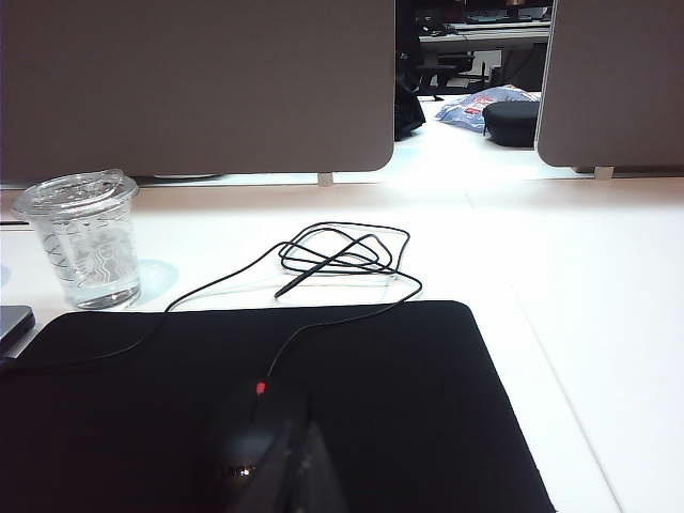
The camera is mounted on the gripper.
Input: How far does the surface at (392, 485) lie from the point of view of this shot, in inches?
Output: It's about 10.5 inches away.
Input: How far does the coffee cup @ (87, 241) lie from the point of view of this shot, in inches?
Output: It's about 16.0 inches away.
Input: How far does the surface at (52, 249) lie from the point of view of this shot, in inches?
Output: It's about 16.0 inches away.
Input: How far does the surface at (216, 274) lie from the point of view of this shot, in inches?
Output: It's about 20.0 inches away.
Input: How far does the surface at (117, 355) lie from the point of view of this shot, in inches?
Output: It's about 15.0 inches away.
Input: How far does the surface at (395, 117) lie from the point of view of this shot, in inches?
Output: It's about 38.4 inches away.
